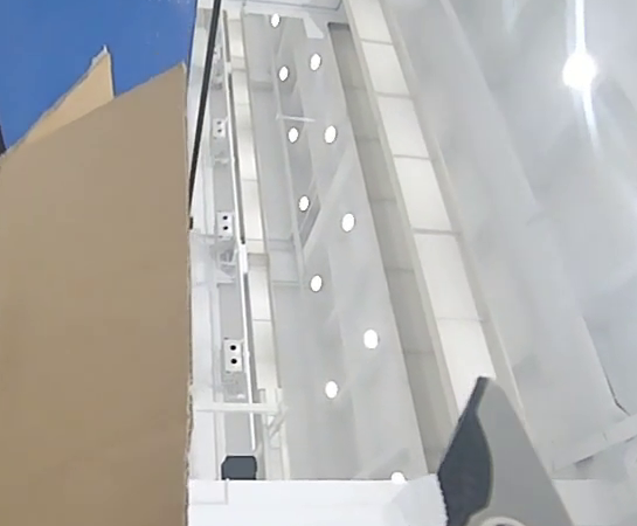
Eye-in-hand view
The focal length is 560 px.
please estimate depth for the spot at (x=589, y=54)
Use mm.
Approximately 4928 mm.
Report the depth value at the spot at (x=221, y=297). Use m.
Approximately 7.004 m.
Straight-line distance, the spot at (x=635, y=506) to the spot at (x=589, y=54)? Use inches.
They're about 133.3 in apart.
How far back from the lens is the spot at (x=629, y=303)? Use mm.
4509 mm.
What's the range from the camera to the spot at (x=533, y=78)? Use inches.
211.8 in or so.
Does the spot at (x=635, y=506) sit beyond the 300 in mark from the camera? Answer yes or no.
no
